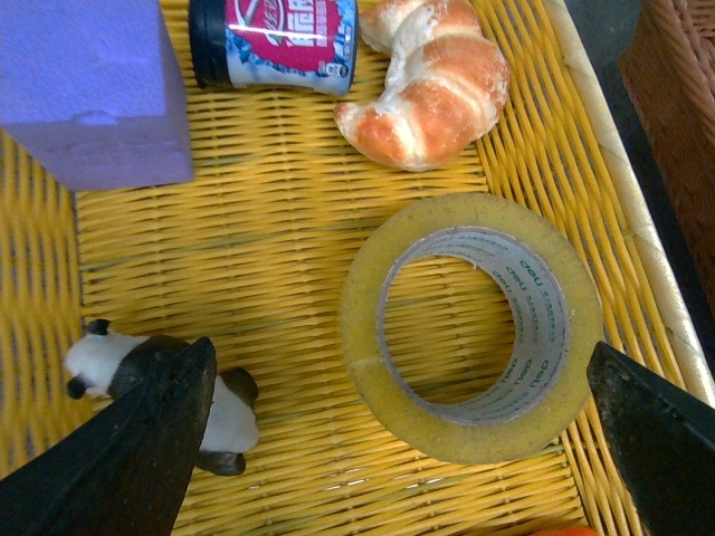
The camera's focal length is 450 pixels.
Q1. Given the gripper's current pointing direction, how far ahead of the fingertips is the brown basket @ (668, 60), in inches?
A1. Approx. 7 in

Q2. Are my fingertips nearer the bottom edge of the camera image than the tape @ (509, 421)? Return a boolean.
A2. False

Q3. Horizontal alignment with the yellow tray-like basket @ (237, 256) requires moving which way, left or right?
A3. Left

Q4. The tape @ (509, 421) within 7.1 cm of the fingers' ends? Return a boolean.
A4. False

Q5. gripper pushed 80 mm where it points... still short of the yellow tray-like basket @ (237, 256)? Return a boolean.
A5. True

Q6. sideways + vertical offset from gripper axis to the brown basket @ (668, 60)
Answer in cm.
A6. Right by 16 cm, up by 5 cm

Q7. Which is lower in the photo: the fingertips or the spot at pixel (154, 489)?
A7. The spot at pixel (154, 489)

